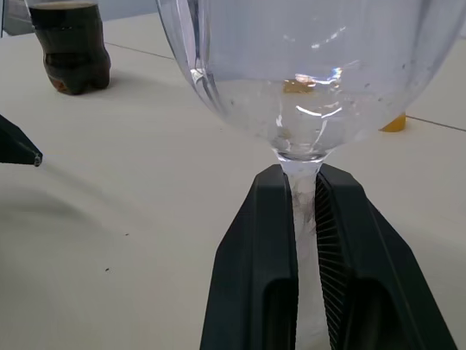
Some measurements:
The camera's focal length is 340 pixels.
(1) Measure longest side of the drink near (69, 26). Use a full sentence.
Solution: The longest visible dimension of the drink near (69, 26) is 0.085 meters.
